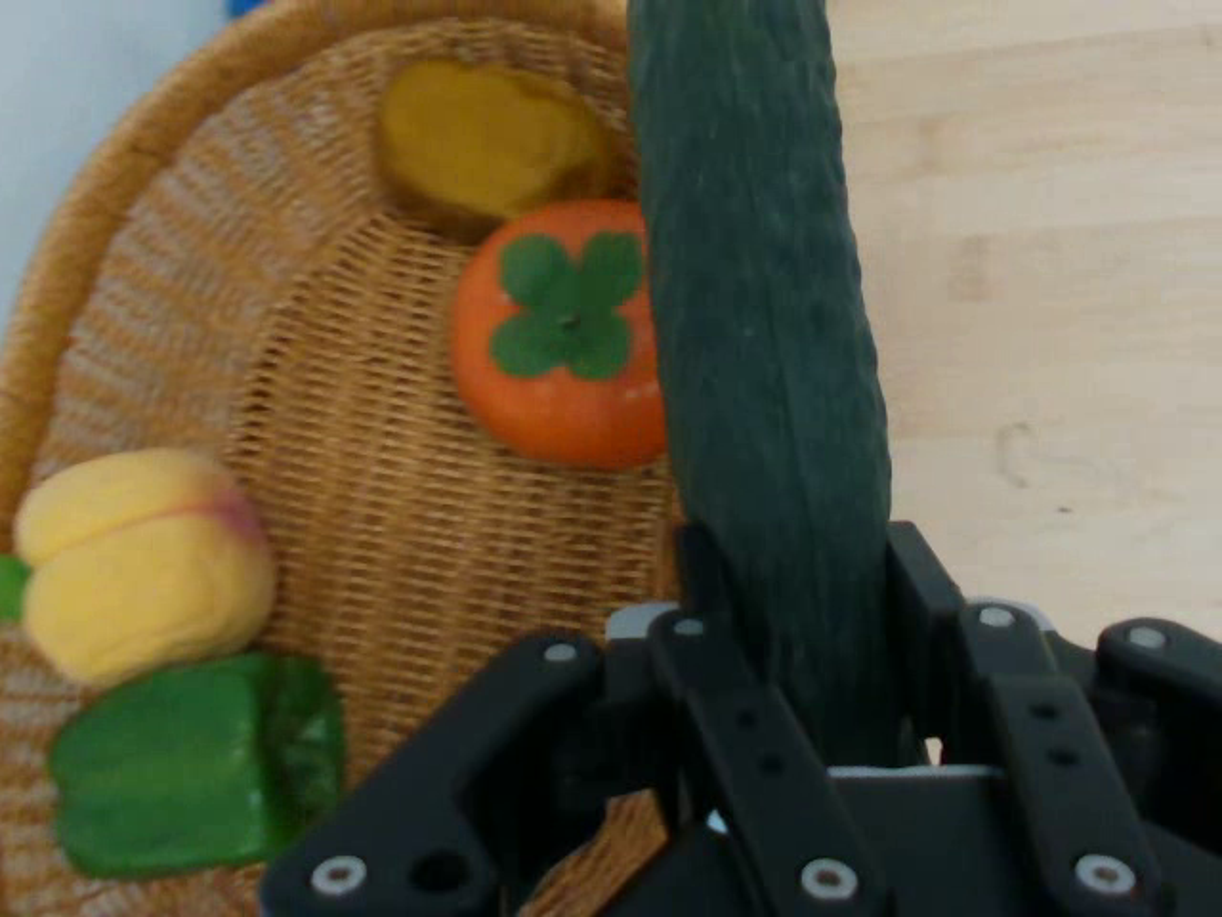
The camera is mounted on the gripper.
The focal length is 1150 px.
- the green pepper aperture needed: 2.3 in
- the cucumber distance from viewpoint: 7.0 in
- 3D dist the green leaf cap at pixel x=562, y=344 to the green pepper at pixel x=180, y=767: 6.5 in
